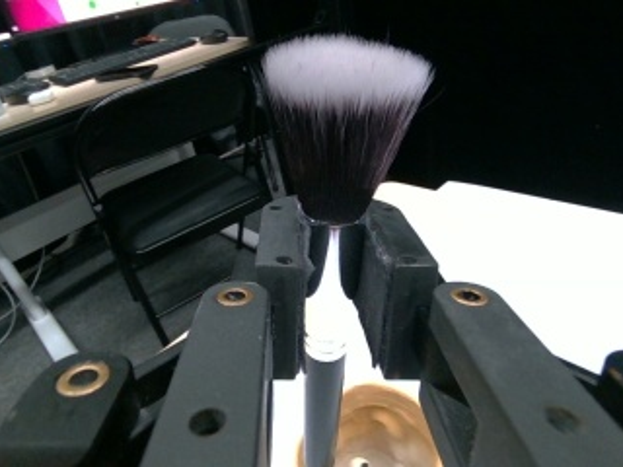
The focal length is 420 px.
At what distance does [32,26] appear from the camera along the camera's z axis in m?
1.37

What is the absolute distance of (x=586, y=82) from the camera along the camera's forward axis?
0.90 metres

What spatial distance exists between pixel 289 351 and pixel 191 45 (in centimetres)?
141.0

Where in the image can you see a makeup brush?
(345, 125)

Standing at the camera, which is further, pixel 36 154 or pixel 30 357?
pixel 36 154

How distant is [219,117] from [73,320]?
0.96m

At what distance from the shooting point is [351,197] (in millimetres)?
88

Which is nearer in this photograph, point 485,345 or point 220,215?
point 485,345

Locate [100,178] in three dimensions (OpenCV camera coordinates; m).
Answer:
(-0.737, -0.194, 1.449)

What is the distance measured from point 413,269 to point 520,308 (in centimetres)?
33.0

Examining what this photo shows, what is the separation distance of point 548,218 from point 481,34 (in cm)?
72.8

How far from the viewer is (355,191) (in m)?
0.09

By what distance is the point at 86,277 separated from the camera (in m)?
1.68

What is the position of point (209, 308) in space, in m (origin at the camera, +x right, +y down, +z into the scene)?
(-0.017, 0.012, 0.070)

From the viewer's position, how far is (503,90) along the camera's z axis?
1036mm

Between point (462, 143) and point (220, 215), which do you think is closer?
point (220, 215)

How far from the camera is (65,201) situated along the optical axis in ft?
4.59

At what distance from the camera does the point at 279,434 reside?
29.7cm
